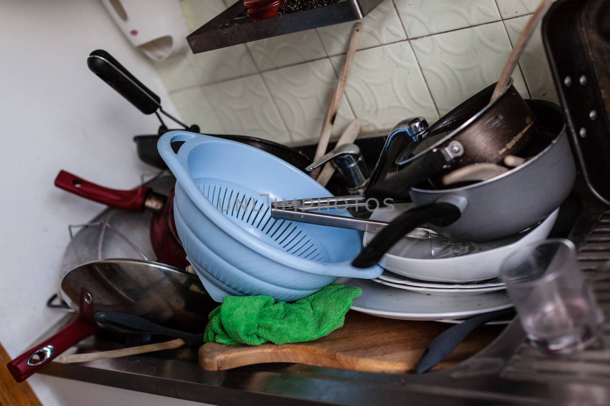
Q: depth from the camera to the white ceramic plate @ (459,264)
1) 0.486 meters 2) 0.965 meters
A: 2) 0.965 meters
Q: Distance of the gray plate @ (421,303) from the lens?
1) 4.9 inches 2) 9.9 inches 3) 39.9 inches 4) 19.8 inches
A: 3) 39.9 inches
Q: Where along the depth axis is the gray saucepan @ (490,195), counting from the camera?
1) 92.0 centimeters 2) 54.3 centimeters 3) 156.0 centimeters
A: 1) 92.0 centimeters
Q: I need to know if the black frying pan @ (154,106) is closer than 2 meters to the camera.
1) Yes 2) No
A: 1) Yes
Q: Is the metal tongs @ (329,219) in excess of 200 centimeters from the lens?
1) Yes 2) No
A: 2) No
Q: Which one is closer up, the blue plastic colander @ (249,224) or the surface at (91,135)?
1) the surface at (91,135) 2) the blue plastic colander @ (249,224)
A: 2) the blue plastic colander @ (249,224)
